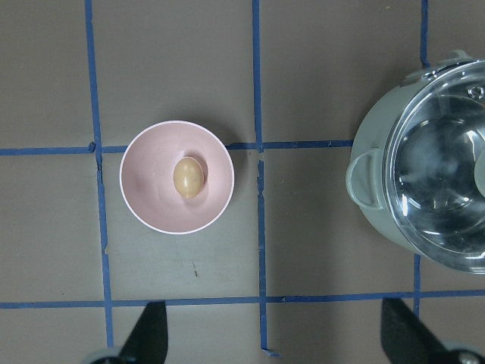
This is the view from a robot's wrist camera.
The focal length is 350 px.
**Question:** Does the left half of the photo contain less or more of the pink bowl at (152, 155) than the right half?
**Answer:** more

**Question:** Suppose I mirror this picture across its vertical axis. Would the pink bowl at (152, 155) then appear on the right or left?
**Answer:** right

